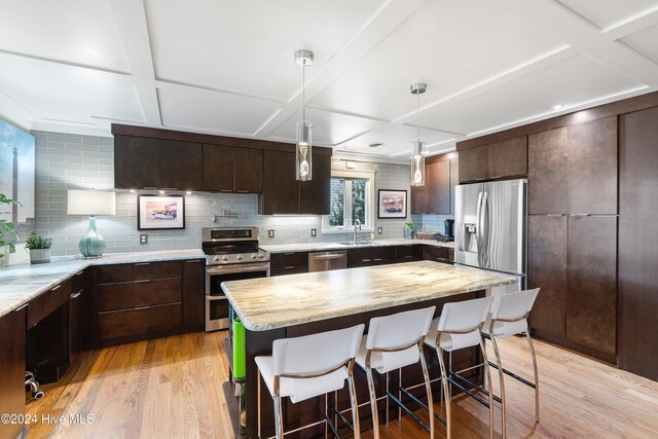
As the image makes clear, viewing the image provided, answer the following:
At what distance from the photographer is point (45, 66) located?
85.0 inches

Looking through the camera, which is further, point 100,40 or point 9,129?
point 9,129

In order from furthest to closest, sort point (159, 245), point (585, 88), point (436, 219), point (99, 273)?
point (436, 219) → point (159, 245) → point (99, 273) → point (585, 88)

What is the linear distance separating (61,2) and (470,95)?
107 inches

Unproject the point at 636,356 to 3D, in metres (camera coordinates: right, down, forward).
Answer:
(2.66, 1.18, 2.70)

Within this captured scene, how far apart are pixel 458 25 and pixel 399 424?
2457 mm

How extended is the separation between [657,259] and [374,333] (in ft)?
8.72

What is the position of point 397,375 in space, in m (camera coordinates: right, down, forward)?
(0.47, 1.08, 2.15)

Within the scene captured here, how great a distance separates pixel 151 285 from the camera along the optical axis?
3.46 metres

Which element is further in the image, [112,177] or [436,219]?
[436,219]

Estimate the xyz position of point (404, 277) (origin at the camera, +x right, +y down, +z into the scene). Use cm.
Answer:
(58, 44, 240)

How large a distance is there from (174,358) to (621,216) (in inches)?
171

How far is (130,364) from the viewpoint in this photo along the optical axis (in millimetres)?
2916

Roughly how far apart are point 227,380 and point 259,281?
3.41ft

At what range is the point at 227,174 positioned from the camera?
4086 mm

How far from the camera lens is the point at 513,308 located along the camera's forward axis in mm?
2023

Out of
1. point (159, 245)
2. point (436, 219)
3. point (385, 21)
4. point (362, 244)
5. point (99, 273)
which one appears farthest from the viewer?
point (436, 219)

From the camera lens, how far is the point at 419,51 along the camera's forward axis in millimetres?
1963

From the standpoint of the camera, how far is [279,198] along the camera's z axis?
4438 mm

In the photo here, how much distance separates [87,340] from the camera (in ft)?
10.5

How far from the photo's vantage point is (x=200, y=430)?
6.68 feet

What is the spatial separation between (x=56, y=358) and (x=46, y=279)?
74 cm
